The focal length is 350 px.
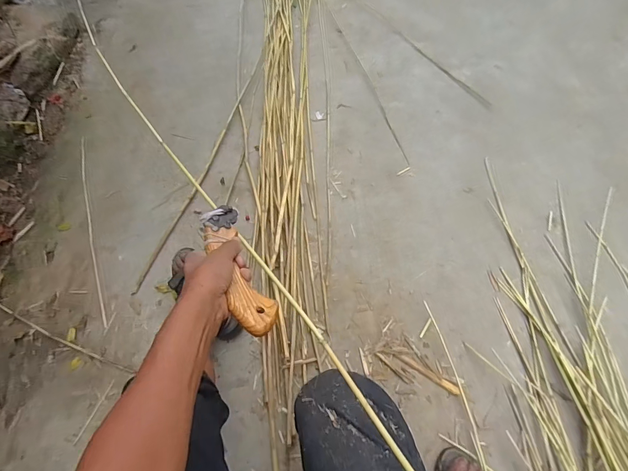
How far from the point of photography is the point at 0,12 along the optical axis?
1.578m

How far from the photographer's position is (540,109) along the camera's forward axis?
4.181 feet

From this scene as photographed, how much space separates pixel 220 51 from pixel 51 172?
2.664ft

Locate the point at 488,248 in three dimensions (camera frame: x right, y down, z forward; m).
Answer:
(0.497, 0.037, 1.011)

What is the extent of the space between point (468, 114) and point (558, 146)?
1.024 feet

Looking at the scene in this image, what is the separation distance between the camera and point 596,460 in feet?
2.306

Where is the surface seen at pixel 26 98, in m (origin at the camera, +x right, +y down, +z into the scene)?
(-1.117, -0.530, 1.374)

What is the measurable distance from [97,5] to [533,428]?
244.7 centimetres

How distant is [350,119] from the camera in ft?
4.183

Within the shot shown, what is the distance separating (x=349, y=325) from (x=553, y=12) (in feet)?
6.029

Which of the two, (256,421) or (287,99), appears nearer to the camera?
(256,421)

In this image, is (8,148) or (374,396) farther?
(8,148)

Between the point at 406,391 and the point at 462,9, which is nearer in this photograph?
the point at 406,391

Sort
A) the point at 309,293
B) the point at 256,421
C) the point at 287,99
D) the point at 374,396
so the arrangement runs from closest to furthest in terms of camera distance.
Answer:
the point at 374,396 → the point at 256,421 → the point at 309,293 → the point at 287,99

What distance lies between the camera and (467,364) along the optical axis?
0.843 metres

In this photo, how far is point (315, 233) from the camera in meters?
1.046

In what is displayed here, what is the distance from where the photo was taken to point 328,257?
3.296ft

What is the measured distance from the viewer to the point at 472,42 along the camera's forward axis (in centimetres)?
155.3

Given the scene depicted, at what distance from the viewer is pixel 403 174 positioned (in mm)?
1153

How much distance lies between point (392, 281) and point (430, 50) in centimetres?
111.8

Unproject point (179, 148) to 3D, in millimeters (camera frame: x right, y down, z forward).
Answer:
(-456, -295, 1196)

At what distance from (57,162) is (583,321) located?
5.480 ft

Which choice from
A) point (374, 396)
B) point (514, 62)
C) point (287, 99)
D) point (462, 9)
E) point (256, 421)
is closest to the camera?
point (374, 396)
